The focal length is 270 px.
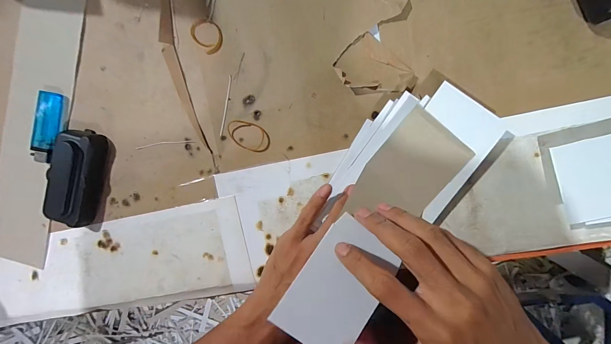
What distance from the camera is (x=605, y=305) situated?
2.742 feet

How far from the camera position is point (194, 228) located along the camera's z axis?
12.17 inches

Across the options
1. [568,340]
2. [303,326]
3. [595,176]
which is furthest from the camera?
[568,340]

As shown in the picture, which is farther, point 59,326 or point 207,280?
point 59,326

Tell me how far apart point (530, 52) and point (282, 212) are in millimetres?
300

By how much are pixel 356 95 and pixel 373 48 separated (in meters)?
0.050

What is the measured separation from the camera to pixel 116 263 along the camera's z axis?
32.3 centimetres

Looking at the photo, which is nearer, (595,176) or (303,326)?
(303,326)

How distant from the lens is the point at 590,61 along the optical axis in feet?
0.857

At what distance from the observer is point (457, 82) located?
0.914 feet

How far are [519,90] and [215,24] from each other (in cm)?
32.4

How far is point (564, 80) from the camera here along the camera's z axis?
26.2cm

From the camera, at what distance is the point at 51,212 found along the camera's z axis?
0.304 m

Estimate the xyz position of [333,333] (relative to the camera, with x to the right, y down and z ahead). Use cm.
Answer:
(2.4, 13.5, 22.6)

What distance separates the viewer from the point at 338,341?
22.5 cm

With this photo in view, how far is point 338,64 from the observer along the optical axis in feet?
0.929

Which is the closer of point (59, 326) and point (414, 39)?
point (414, 39)

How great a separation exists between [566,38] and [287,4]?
0.278 m

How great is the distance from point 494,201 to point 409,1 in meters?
0.223

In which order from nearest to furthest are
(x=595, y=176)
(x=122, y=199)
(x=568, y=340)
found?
(x=595, y=176)
(x=122, y=199)
(x=568, y=340)

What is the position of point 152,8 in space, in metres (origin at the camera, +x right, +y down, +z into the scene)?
(-0.170, -0.181, 0.301)

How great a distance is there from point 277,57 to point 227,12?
0.076 meters

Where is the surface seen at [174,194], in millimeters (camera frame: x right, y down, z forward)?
(-150, 25, 310)
